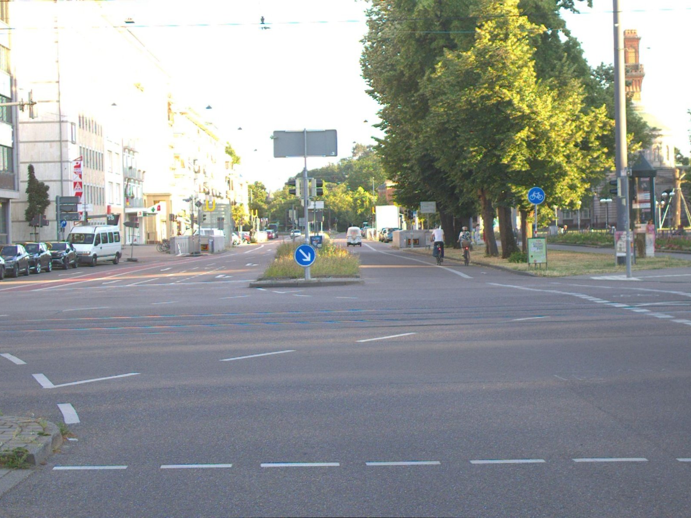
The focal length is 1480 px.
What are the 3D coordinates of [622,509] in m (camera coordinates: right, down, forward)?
(1.57, 1.41, 8.38)

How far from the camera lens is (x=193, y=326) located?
2385cm

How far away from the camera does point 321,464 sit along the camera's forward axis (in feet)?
33.5

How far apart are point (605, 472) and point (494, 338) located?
10.4 meters

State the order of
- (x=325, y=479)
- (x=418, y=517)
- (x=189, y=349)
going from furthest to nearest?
(x=189, y=349) → (x=325, y=479) → (x=418, y=517)

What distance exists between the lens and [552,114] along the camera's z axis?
56347 millimetres

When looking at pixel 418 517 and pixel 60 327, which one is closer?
pixel 418 517

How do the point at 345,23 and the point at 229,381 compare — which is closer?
the point at 229,381

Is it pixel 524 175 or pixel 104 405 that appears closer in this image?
pixel 104 405

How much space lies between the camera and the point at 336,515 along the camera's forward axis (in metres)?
8.30

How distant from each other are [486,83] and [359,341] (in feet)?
134

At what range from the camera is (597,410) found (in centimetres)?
1299

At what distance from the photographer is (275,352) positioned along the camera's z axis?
18459 millimetres

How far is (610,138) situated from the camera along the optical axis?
202 feet

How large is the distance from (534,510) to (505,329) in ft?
43.4

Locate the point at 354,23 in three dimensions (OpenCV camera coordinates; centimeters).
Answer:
(17, -418, 2641)

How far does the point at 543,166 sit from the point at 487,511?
51.6m

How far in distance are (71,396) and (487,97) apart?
45.8 m

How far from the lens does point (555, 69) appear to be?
2666 inches

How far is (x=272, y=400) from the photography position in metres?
13.8

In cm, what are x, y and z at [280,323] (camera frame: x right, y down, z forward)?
(-106, 104, 2405)

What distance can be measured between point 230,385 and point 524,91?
43898 mm

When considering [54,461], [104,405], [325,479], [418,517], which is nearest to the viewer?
[418,517]
